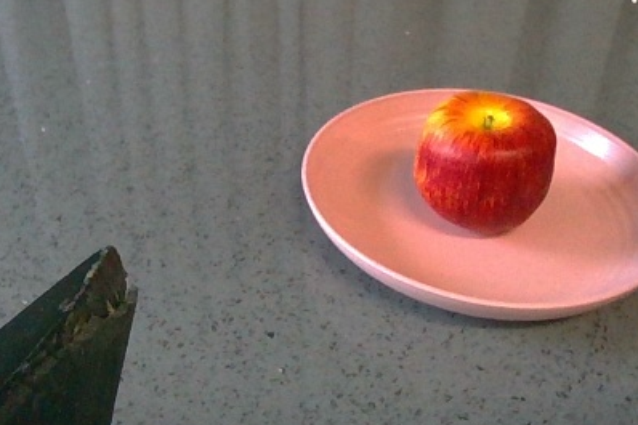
Q: Check whether the width of the apple is under 9.4 centimeters. Write 1 for yes and 0 for no.
A: 1
Q: Please tell me the depth of the plate as seen from the camera. I need it in centimeters.
A: 32.9
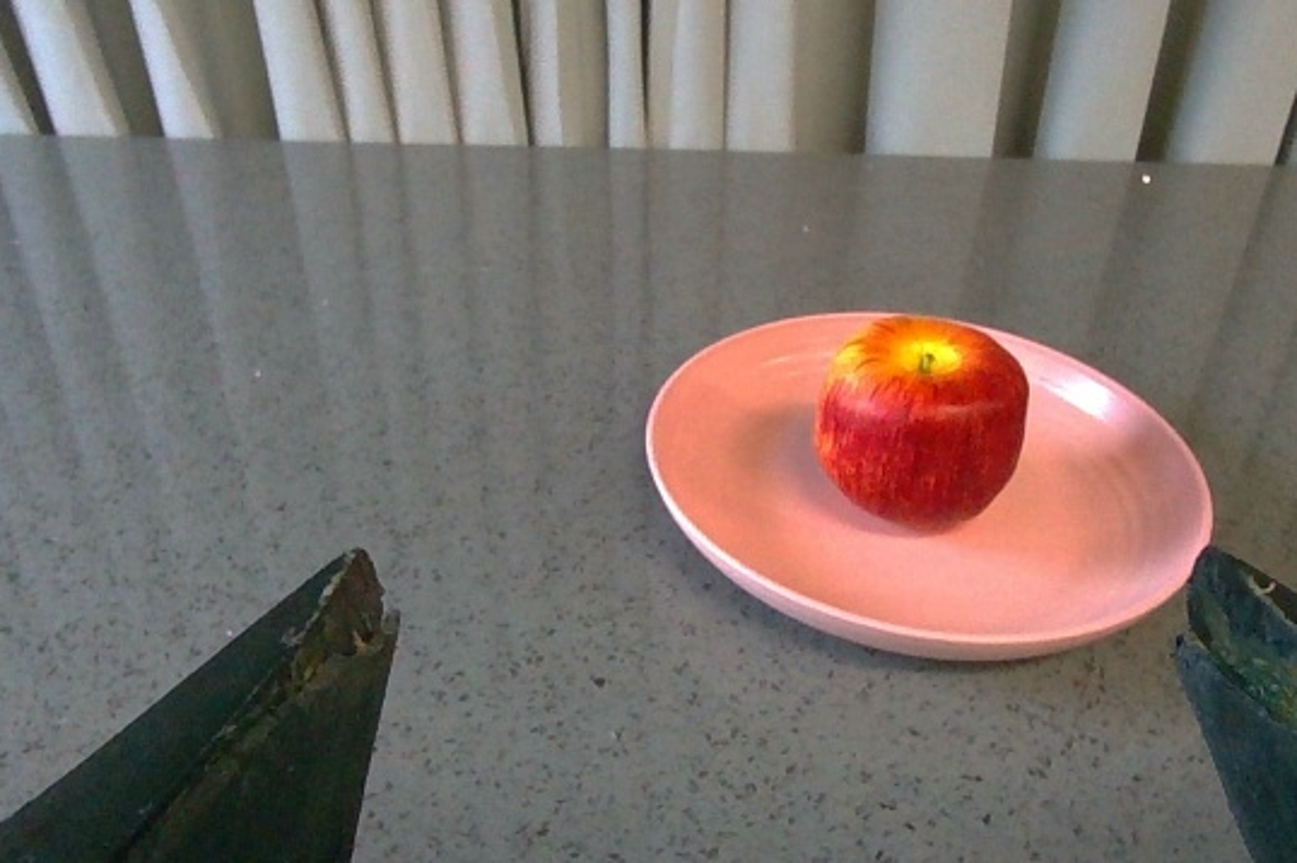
Q: Please tell me the depth of the apple as seen from the camera. I need it in centimeters.
A: 30.4
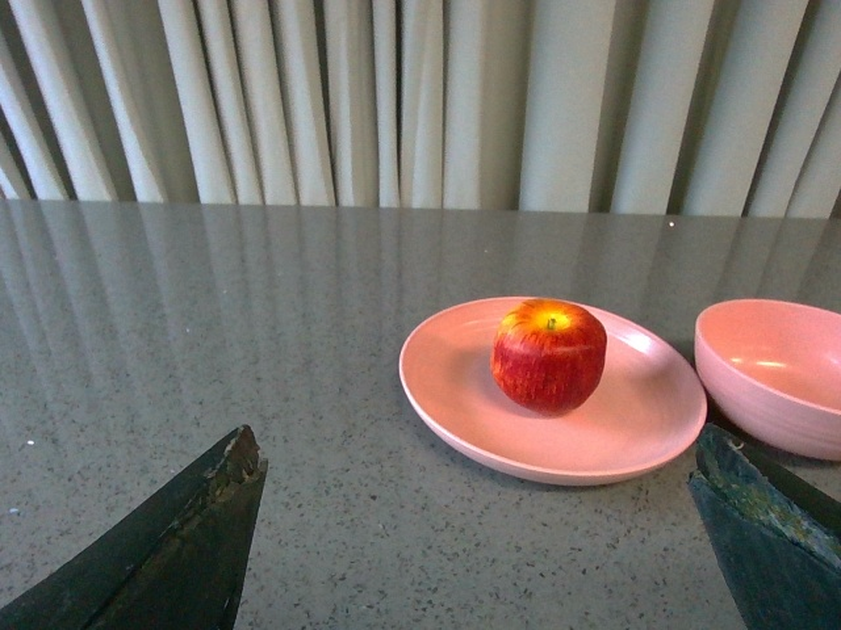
Q: Please tell me the depth of the plate seen at (644,414) as seen from the camera. I need it in centimeters.
A: 33.4
